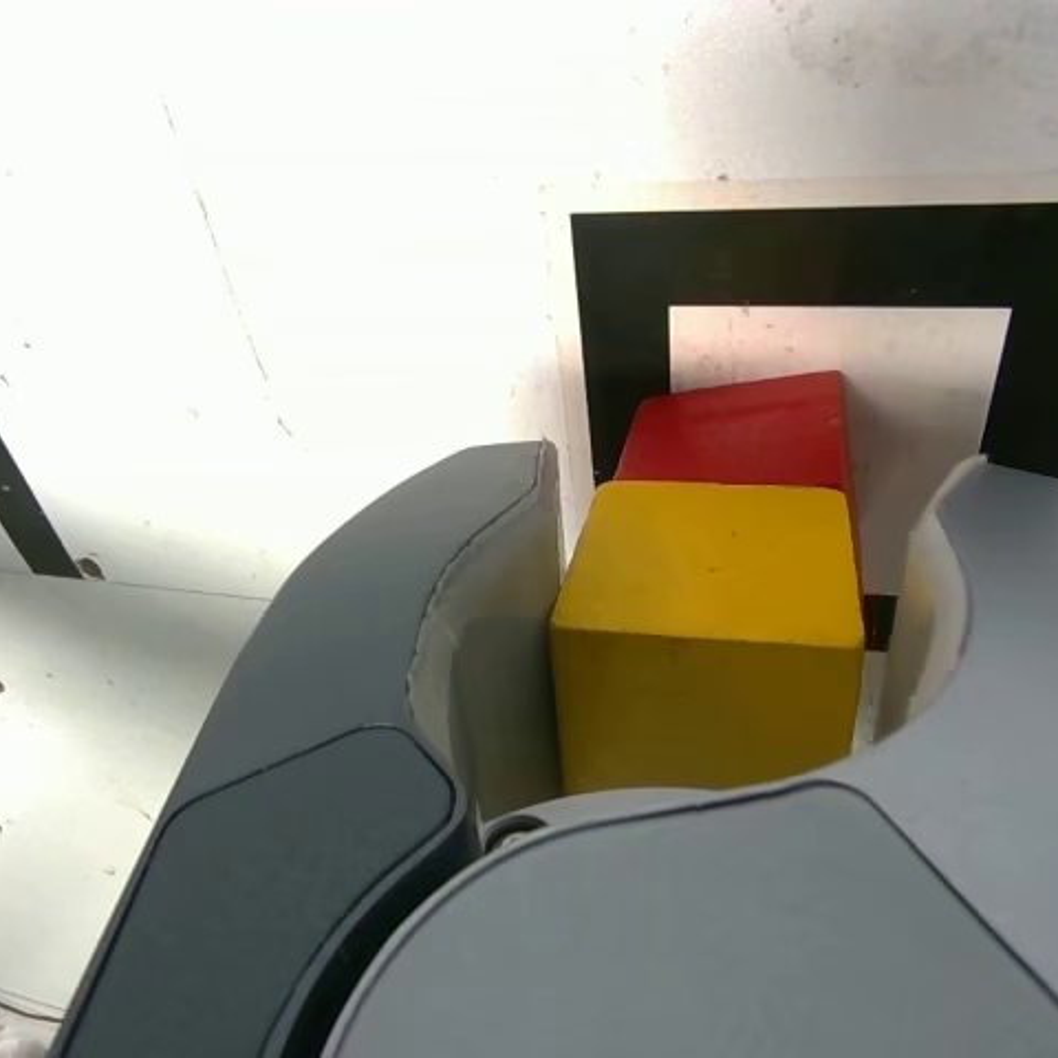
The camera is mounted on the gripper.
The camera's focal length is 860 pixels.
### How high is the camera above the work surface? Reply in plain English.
The lens's height over the work surface is 6.3 inches.

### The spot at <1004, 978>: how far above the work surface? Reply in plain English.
Relative to the work surface, the height of the spot at <1004, 978> is 5.1 inches.

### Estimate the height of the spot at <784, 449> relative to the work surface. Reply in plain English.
Measured up from the work surface, the spot at <784, 449> is at 1.0 inches.

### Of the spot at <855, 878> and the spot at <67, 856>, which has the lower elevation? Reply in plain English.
The one that's lower is the spot at <67, 856>.

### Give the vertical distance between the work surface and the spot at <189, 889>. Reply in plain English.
Measured up from the work surface, the spot at <189, 889> is at 5.2 inches.

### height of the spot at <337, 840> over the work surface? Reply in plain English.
The spot at <337, 840> is 5.0 inches above the work surface.

